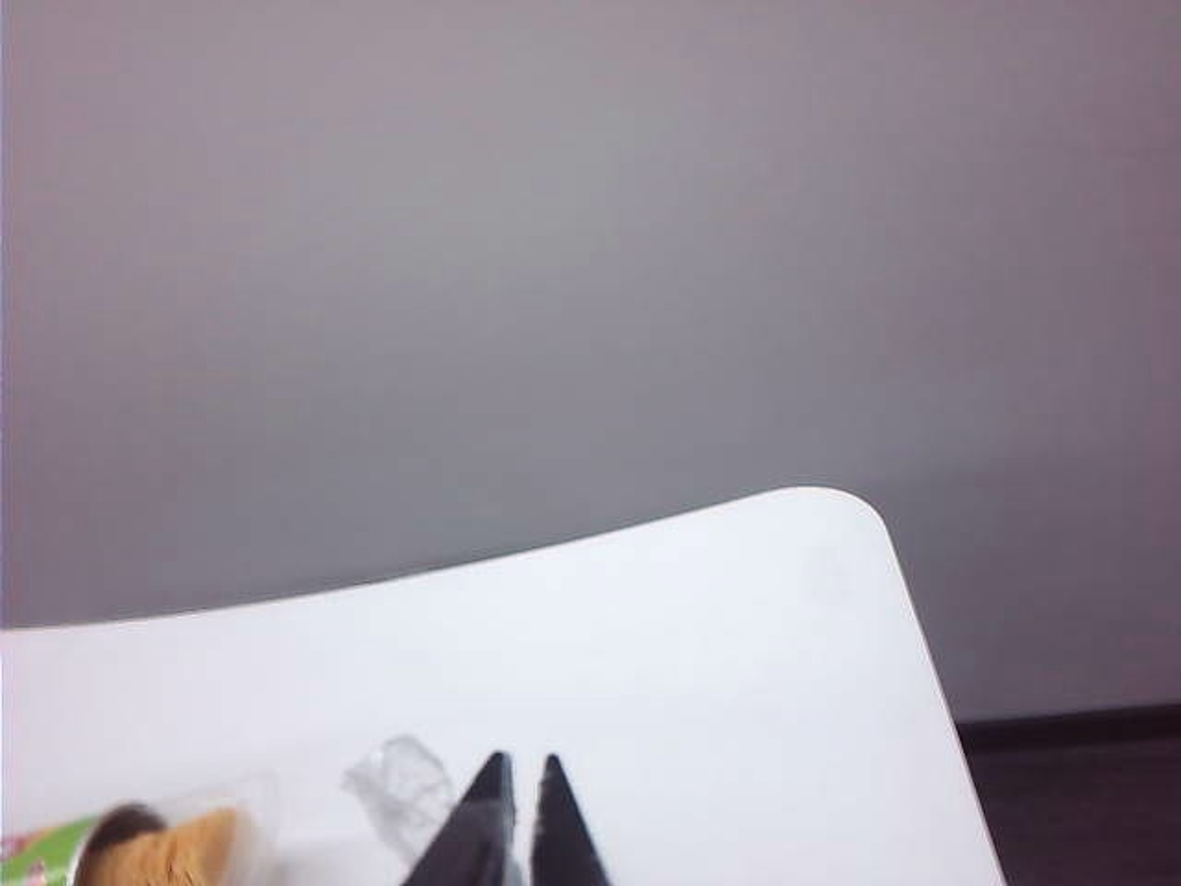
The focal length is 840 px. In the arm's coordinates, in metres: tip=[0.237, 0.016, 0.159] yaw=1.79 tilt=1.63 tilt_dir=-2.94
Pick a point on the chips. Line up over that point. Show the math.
Chips: at (176, 853)
Going straight down, the gripper lands: below the image
Error right in the image ≈ -0.212 m
Error up in the image ≈ 0.142 m
Image right, in the arm's axes = (cos(yaw), sin(yaw)) = (cos(1.79), sin(1.79)) = (-0.217, 0.976)
Image up, in the arm's axes = (-sin(yaw), cos(yaw)) = (-0.976, -0.217)
Move = error right × image right + error up × image up = -0.212 × (-0.217, 0.976) + 0.142 × (-0.976, -0.217) = (-0.093, -0.238) m
Target = tip + move = (0.237, 0.016) + (-0.093, -0.238) = (0.144, -0.222) m
Length of the move = √((-0.093)² + (-0.238)²) = 0.256 m
Lined up before moving (within 0.02 m)? 0.256 ≥ 0.02, so no
